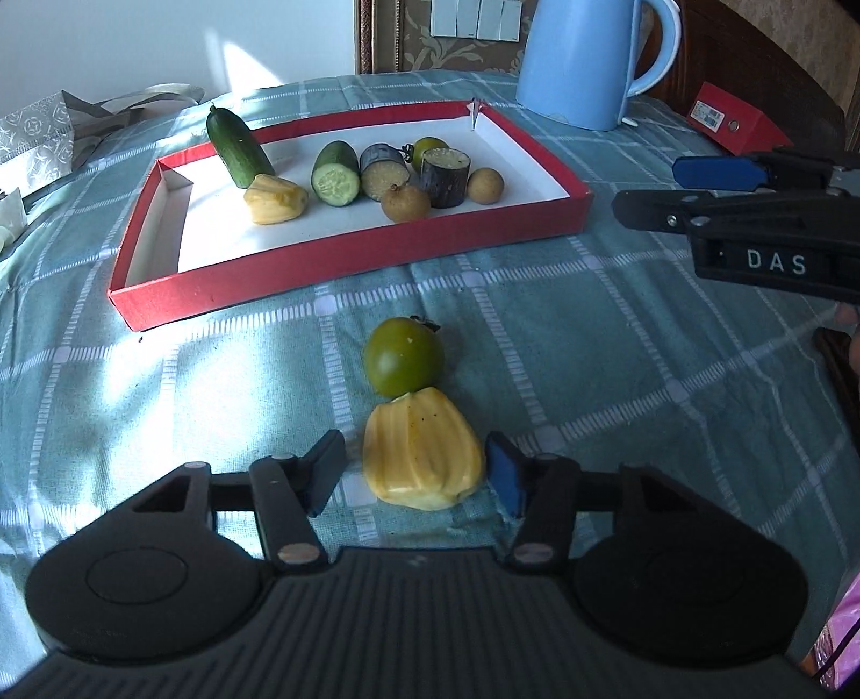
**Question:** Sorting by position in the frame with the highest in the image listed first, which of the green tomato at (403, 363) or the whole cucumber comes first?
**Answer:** the whole cucumber

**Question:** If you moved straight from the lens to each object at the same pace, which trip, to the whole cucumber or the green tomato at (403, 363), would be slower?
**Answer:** the whole cucumber

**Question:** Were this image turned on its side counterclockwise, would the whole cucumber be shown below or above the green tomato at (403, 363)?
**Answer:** below

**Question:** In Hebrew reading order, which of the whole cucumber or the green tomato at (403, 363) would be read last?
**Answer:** the whole cucumber

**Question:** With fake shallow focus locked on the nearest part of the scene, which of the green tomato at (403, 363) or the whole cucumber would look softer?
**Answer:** the whole cucumber

